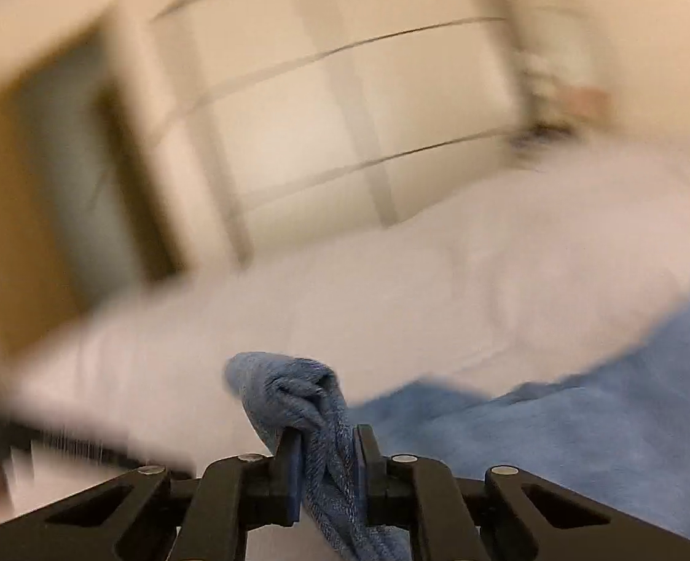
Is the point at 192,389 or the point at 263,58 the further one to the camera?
the point at 263,58

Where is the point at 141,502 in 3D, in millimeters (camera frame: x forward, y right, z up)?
(69, -36, -39)

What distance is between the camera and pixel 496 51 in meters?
2.185

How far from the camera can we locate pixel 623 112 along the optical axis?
1517mm

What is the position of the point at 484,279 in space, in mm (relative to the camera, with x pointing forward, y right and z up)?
(597, 187, 4)

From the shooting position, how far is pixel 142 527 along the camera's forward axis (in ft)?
0.211

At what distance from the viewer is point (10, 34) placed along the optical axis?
1980 mm

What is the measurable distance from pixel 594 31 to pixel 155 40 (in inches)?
87.07

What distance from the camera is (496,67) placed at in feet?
7.225

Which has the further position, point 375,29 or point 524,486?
point 375,29

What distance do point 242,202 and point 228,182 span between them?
133 millimetres

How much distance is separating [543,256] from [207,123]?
7.157 feet

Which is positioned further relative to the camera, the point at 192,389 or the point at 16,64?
the point at 16,64

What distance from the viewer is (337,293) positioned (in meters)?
0.760

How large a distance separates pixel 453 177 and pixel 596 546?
242.8 cm

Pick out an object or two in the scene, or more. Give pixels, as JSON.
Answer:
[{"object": "cloth", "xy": [611, 447]}]

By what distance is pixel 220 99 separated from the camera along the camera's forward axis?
2.295 metres

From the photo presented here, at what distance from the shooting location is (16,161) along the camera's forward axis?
6.866 feet
